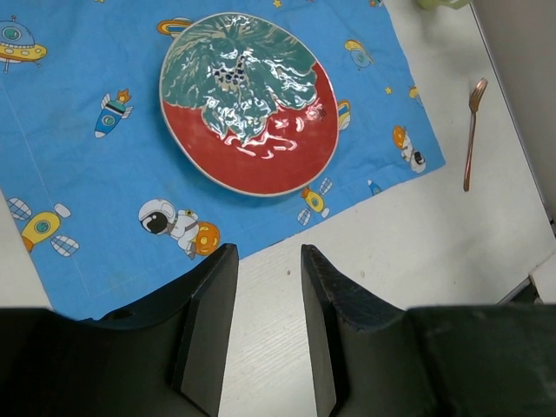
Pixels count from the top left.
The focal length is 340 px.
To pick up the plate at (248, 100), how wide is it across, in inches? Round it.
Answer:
approximately 8 inches
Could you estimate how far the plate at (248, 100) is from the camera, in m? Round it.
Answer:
approximately 0.39 metres
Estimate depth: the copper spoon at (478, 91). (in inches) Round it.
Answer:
approximately 24 inches
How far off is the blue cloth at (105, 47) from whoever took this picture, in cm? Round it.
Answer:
approximately 34 centimetres
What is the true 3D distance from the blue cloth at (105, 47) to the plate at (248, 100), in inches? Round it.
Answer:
approximately 6 inches
